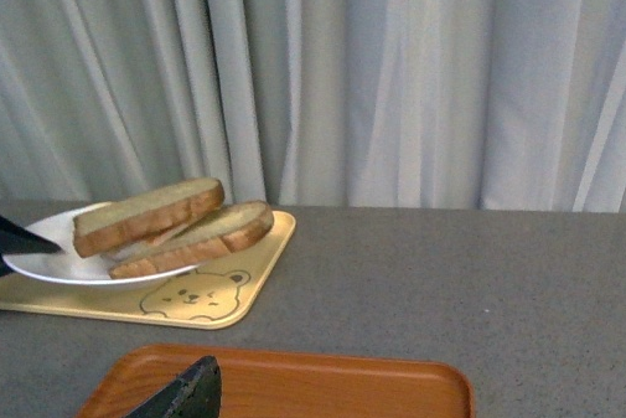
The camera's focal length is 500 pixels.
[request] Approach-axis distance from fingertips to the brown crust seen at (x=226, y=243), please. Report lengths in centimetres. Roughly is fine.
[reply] Around 33 centimetres forward.
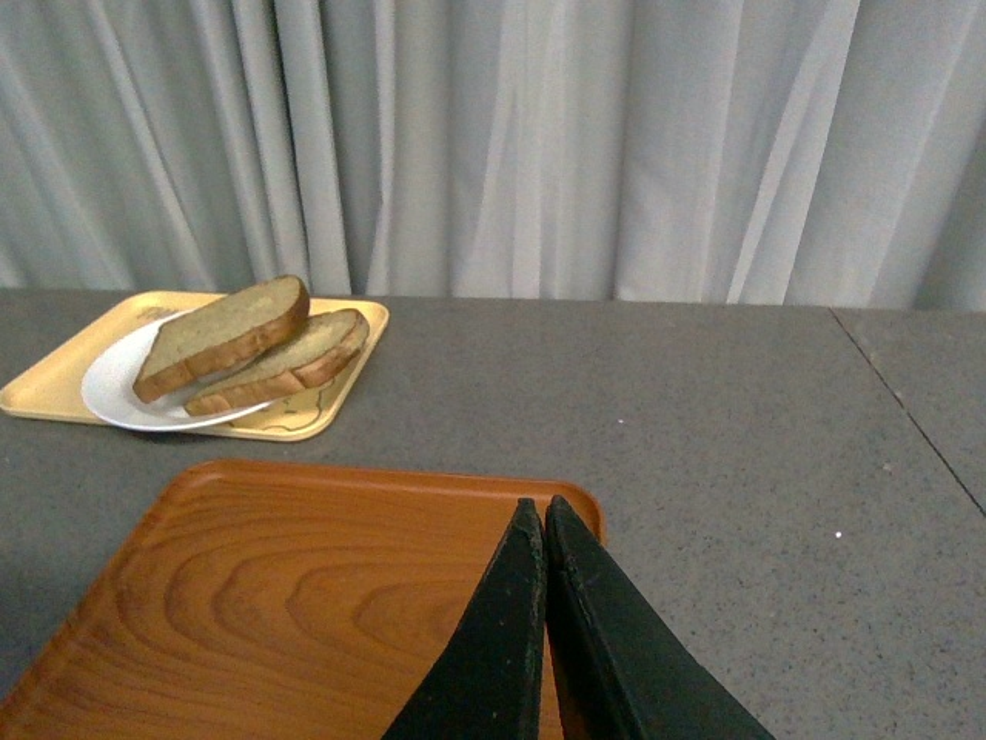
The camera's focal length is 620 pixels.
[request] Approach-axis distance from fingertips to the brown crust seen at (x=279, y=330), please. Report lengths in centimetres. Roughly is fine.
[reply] Around 36 centimetres forward.
